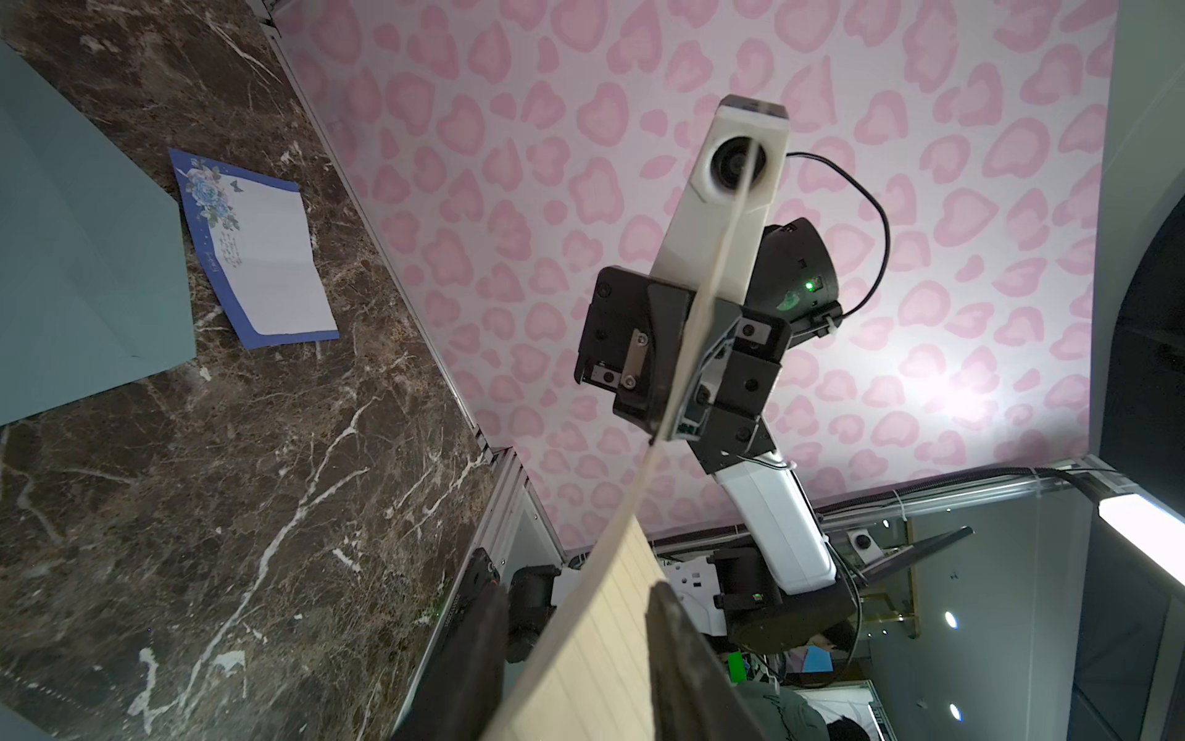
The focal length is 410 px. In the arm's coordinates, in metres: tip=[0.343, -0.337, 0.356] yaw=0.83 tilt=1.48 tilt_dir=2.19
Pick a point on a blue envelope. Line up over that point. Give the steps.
Blue envelope: at (96, 320)
Where the gripper would land: left of the picture
Offset right in the picture ≈ -0.074 m (measured parallel to the ground, though from here the point appears right of the landing spot)
Offset up in the picture ≈ 0.197 m
Picture right, in the arm's axes = (cos(yaw), sin(yaw)) = (cos(0.83), sin(0.83)) = (0.675, 0.738)
Picture up, in the arm's axes = (-sin(yaw), cos(yaw)) = (-0.738, 0.675)
Move = offset right × picture right + offset up × picture up = -0.074 × (0.675, 0.738) + 0.197 × (-0.738, 0.675) = (-0.195, 0.078) m
Target = tip + move = (0.343, -0.337) + (-0.195, 0.078) = (0.148, -0.259) m
Length of the move = √((-0.195)² + 0.078²) = 0.210 m
Lined up before moving (within 0.02 m)? 0.210 ≥ 0.02, so no
